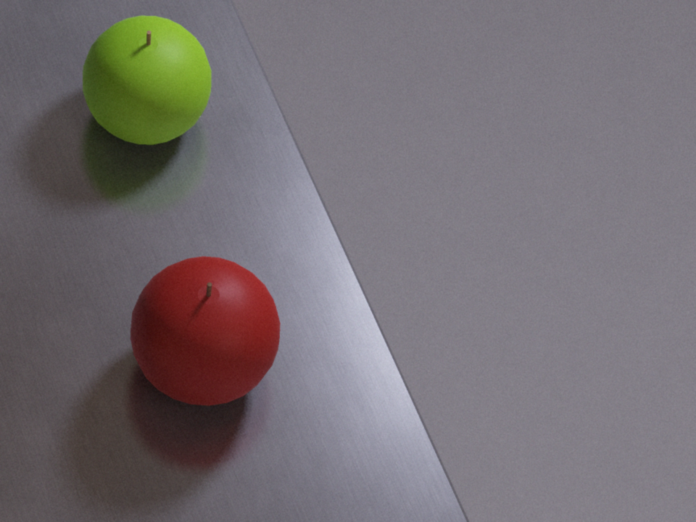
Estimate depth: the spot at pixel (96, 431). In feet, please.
4.1 feet

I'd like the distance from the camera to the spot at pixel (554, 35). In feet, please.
8.0 feet

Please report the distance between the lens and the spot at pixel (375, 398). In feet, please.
4.1 feet

